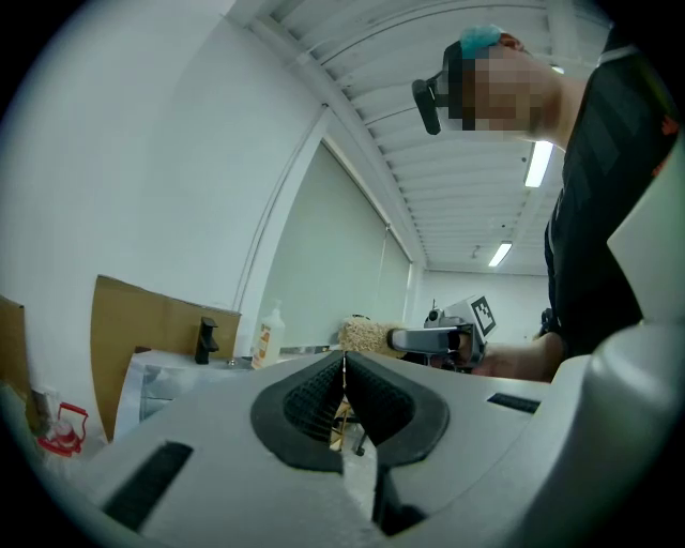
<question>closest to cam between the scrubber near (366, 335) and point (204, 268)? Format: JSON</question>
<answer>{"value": "scrubber near (366, 335)"}</answer>
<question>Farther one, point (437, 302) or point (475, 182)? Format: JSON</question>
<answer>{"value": "point (437, 302)"}</answer>
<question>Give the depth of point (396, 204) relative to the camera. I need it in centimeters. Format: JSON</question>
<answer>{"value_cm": 244}</answer>
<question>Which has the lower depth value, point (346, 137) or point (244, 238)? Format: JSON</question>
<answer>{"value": "point (244, 238)"}</answer>
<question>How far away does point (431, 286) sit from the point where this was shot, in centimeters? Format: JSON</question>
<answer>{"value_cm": 416}</answer>
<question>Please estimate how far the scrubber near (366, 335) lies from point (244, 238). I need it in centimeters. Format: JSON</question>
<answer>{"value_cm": 77}</answer>
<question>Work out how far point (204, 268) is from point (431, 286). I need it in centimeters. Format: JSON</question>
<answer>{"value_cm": 476}</answer>
